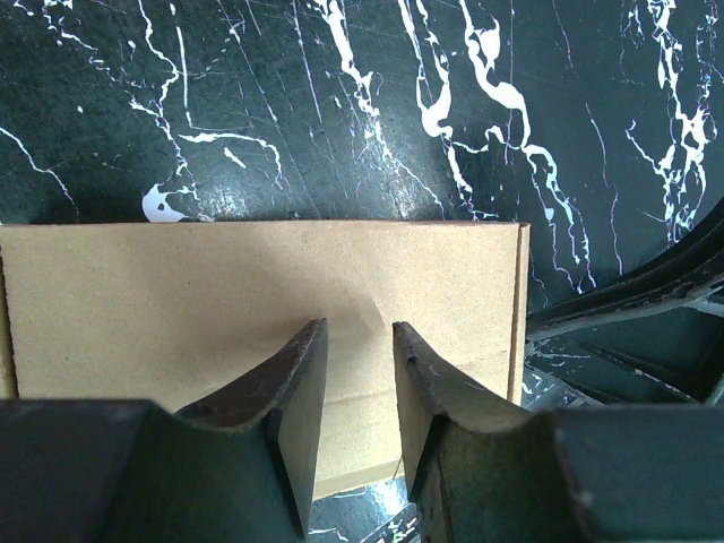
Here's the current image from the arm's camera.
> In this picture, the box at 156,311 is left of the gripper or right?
Left, judging by the image.
